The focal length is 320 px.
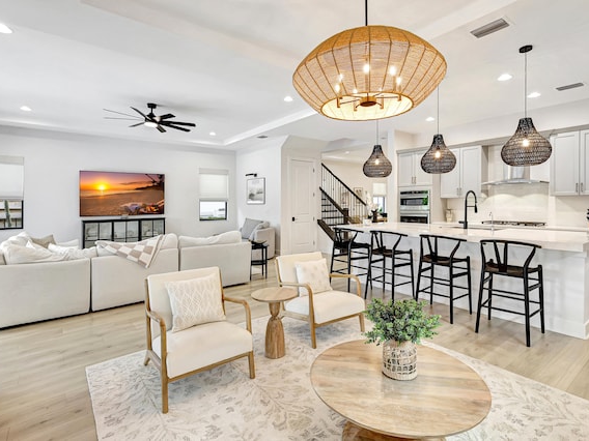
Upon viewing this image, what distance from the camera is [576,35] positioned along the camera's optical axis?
10.1ft

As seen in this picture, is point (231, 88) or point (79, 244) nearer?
point (231, 88)

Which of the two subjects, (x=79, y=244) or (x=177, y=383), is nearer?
(x=177, y=383)

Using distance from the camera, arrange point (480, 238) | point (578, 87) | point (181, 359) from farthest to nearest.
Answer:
point (578, 87)
point (480, 238)
point (181, 359)

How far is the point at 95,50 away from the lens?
3.62m

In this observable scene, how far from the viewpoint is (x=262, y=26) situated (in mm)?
3138

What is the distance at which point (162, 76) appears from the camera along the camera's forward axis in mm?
4340

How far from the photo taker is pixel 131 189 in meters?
8.01

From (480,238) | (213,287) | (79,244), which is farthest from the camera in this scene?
(79,244)

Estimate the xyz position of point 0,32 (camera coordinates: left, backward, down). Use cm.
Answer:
(289, -325, -185)

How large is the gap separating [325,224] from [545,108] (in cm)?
515

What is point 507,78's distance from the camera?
4131 mm

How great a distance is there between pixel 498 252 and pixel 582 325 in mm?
998

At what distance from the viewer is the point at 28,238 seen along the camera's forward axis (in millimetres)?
5042

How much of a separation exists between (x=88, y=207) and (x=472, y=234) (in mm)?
7742

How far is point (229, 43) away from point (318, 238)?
603 centimetres

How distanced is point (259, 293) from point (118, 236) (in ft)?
20.0

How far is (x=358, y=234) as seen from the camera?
18.3 feet

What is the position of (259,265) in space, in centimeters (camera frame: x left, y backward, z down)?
(73, -687, 95)

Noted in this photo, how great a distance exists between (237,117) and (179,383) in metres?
5.14

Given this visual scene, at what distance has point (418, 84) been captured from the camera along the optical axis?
5.68 ft

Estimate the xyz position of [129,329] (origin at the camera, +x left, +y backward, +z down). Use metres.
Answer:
(1.81, -3.60, 1.20)

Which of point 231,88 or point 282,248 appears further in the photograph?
point 282,248
